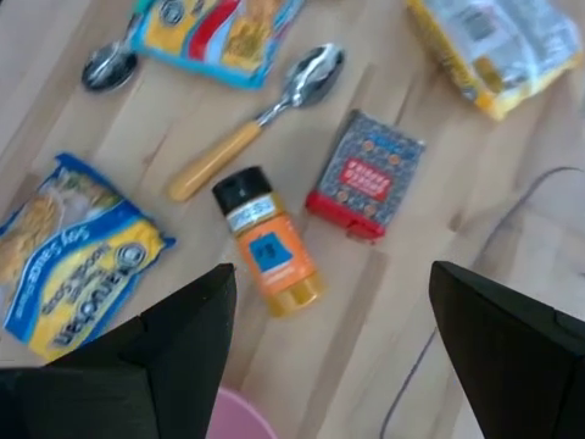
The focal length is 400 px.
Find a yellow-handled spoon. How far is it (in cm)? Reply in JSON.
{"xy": [311, 78], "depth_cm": 33.6}
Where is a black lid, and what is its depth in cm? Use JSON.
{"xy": [243, 187], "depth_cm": 29.4}
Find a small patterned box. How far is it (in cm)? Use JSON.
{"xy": [354, 199], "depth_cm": 29.5}
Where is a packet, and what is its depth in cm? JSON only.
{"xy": [51, 274], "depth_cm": 28.8}
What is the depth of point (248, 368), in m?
0.317
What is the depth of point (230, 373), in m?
0.316
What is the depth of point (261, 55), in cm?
31.7
